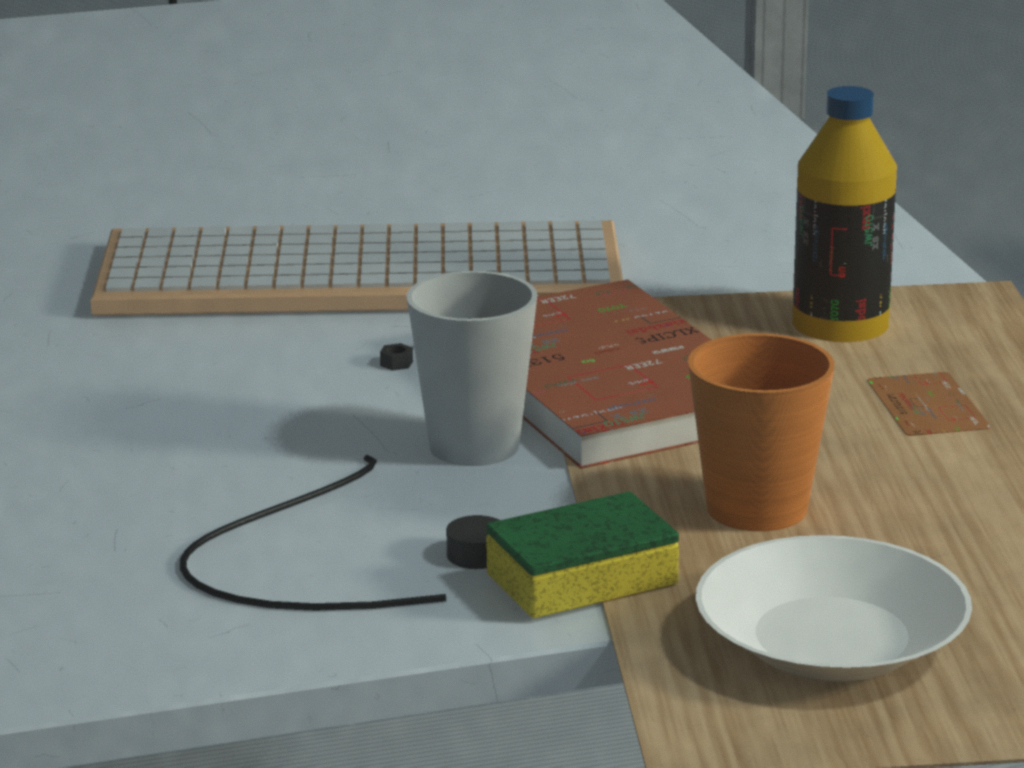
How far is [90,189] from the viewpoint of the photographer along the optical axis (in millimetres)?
2127

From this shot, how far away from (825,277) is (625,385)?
18.0 centimetres

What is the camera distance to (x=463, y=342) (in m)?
1.64

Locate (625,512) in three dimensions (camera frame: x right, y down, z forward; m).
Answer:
(0.062, 0.071, 1.555)

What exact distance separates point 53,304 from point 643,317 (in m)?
0.41

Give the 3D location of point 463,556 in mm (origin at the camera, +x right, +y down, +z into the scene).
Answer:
(-27, 96, 1567)

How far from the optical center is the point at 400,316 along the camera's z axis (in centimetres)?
189.8

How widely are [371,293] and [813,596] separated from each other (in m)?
0.48

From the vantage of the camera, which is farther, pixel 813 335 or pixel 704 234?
pixel 704 234

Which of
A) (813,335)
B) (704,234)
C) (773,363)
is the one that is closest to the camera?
(773,363)

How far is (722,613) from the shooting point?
4.867ft

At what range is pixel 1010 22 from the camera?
17.071ft

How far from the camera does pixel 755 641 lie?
1.48m

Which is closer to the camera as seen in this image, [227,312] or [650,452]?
[650,452]

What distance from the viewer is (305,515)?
1.63m

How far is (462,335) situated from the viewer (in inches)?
64.65

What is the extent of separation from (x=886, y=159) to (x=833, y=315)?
4.23 inches

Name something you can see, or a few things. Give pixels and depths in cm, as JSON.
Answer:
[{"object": "bottle", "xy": [844, 225], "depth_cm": 181.3}, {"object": "nut", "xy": [396, 356], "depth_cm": 181.3}]
